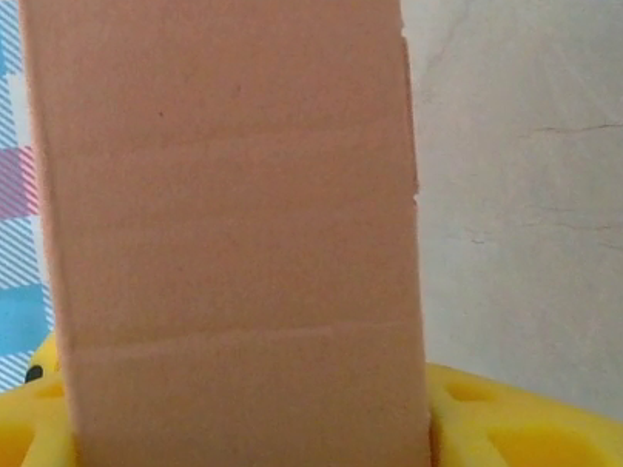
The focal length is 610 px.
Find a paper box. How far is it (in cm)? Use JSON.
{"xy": [212, 23], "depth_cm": 6.5}
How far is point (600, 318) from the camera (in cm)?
19.1
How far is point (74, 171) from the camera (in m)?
0.066
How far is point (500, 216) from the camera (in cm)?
23.5
